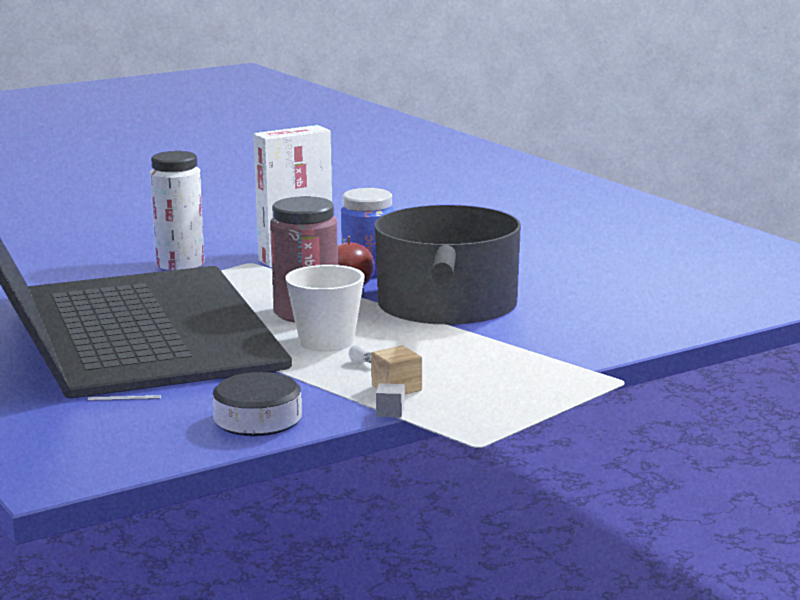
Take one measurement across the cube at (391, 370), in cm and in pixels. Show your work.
Actual size: about 5.2 cm
Edges: (371, 370), (422, 370)
Size in pixels = 422 - 371 = 51 px
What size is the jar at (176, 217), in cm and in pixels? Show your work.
Actual size: about 14.7 cm
Edges: (173, 151), (180, 268)
Size in pixels = sqrt((180 - 173)^2 + (268 - 151)^2) = 117 px
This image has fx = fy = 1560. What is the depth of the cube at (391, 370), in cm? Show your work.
Depth = focal length * actual size / size in pixels = 1560 * 5.2 / 51 = 159.1 cm
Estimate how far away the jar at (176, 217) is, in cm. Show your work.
Depth = focal length * actual size / size in pixels = 1560 * 14.7 / 117 = 196.0 cm
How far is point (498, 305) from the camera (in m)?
1.783
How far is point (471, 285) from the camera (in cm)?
175.5
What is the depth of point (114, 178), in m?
2.421
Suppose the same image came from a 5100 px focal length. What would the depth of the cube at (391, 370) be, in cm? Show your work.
Depth = focal length * actual size / size in pixels = 5100 * 5.2 / 51 = 520.0 cm
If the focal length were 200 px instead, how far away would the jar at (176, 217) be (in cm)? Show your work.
Depth = focal length * actual size / size in pixels = 200 * 14.7 / 117 = 25.1 cm
